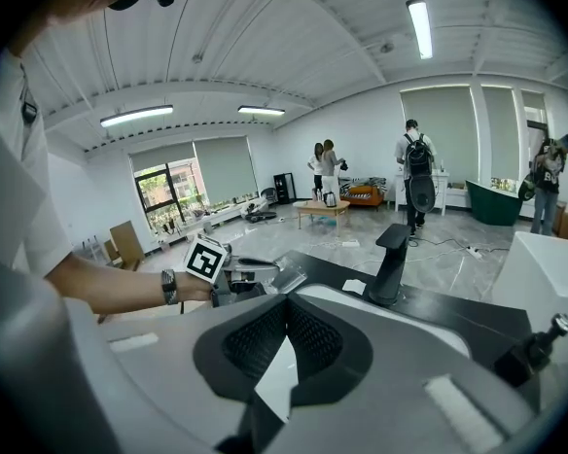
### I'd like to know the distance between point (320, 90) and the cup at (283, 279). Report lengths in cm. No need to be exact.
409

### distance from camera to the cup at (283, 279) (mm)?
327

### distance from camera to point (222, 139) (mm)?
3943

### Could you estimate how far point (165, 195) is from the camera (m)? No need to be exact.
3.37

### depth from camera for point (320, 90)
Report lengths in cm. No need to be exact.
262

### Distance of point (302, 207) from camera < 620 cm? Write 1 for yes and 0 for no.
1

